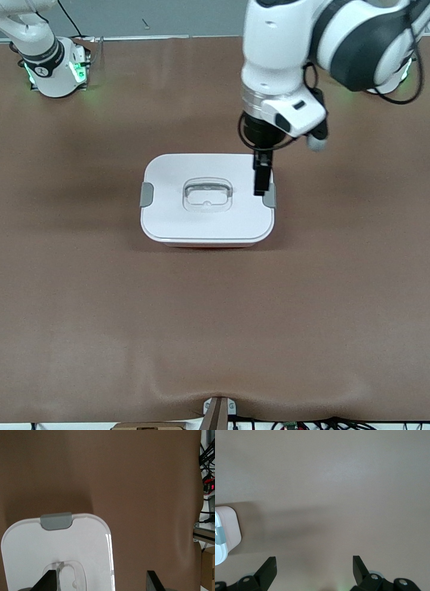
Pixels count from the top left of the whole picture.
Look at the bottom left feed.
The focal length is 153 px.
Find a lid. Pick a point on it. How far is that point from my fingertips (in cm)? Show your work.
Where the fingertips would meet: at (101, 578), depth: about 16.4 cm
Lid: at (31, 551), depth: about 32.6 cm
Ahead = object depth - fingertip depth = 32.6 - 16.4 = 16.2 cm
Right of the fingertips: about -16.0 cm
Down from the fingertips: about 0.2 cm
Distance = sqrt(ahead^2 + right^2 + down^2) = sqrt(16.2^2 + (-16.0)^2 + 0.2^2) = 22.8 cm
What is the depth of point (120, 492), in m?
0.516
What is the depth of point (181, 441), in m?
0.547
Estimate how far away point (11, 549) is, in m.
0.316
